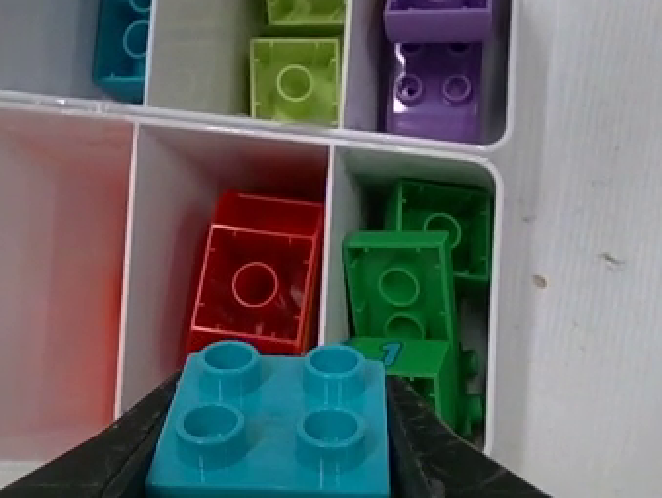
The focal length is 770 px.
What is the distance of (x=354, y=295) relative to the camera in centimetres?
23.7

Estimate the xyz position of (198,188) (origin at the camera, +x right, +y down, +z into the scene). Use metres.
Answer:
(-0.042, -0.019, 0.242)

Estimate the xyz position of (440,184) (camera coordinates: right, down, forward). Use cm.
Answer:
(3.6, -2.1, 25.4)

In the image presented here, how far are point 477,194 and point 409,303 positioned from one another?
0.048 m

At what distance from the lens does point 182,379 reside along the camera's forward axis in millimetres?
117

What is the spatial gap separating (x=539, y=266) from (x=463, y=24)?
0.103 metres

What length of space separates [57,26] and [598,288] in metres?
0.211

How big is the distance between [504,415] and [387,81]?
131 millimetres

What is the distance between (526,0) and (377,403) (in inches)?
9.48

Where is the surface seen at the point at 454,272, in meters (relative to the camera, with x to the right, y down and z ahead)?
(0.039, 0.008, 0.245)

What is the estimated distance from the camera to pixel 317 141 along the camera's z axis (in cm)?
21.9

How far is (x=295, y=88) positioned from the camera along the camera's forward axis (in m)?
0.279

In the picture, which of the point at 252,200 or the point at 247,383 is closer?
the point at 247,383

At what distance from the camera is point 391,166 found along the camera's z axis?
23.7 cm

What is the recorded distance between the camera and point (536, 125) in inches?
11.87

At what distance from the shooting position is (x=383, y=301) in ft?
0.789

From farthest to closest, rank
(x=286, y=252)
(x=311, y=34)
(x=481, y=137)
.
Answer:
(x=311, y=34)
(x=481, y=137)
(x=286, y=252)

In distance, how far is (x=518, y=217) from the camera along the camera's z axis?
298 millimetres

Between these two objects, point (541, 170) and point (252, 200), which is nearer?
point (252, 200)

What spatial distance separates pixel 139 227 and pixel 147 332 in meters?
0.029

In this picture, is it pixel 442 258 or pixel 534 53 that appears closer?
pixel 442 258

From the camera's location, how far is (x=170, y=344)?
0.736 feet

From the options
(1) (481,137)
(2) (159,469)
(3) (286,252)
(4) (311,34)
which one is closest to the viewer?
(2) (159,469)
